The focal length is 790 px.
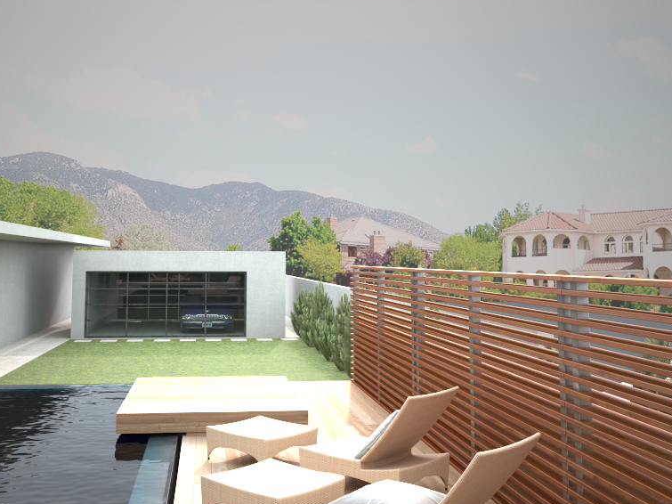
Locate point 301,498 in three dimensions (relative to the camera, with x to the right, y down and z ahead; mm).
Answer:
(-239, 1641, 5452)

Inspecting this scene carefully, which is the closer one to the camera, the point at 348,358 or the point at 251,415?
the point at 251,415

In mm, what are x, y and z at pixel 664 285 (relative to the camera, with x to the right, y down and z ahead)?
(1591, 156, 3946)

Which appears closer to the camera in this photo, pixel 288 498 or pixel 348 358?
pixel 288 498

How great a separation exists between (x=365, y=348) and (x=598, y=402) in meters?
6.60

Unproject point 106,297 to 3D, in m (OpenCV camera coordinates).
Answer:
(-7.35, 1.47, 25.07)

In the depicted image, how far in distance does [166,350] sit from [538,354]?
1757 cm

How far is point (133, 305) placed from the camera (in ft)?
82.7

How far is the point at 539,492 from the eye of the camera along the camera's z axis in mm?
5548

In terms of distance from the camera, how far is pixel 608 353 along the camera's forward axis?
462 centimetres

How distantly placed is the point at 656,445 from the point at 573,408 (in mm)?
685

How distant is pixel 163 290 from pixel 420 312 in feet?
59.9

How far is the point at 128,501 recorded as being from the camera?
6.12 meters

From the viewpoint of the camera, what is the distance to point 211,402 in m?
8.96

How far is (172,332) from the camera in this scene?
83.4 ft

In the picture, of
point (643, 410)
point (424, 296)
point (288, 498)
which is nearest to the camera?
point (643, 410)

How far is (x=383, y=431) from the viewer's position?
624cm

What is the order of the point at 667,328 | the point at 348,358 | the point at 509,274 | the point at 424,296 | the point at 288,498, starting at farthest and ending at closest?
the point at 667,328 → the point at 348,358 → the point at 424,296 → the point at 509,274 → the point at 288,498

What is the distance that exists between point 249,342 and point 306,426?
16993 mm

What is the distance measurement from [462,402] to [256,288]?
62.6 feet

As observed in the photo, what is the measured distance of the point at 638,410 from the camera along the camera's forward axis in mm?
4336

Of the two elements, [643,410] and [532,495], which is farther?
[532,495]

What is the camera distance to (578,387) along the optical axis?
4.95 m
